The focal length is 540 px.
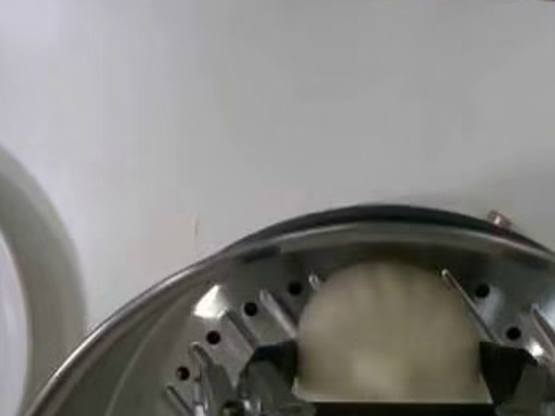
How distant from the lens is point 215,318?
0.826 feet

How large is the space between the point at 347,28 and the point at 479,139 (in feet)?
0.408

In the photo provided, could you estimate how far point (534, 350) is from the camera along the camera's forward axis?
23.1 cm

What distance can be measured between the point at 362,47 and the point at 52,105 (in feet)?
0.752

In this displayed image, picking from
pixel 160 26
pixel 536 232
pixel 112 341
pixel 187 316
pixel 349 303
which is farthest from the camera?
pixel 160 26

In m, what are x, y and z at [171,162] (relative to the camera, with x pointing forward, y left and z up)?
(0.411, 0.075, 0.033)

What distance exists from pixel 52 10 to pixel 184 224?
180 millimetres

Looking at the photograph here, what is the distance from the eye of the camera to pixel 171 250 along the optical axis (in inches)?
16.29

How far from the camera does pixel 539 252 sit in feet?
0.508

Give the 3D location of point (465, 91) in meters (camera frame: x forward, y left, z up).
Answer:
(0.373, -0.136, 0.085)

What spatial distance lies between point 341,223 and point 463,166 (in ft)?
0.699

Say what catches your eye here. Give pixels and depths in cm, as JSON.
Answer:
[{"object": "bun", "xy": [383, 332], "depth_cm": 21.5}]

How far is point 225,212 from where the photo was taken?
40.6 centimetres

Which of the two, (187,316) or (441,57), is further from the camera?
(441,57)

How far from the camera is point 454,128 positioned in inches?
14.78

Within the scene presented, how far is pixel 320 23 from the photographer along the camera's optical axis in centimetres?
38.9

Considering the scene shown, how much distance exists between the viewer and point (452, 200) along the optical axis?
1.237ft

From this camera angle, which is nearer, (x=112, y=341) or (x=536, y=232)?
(x=112, y=341)
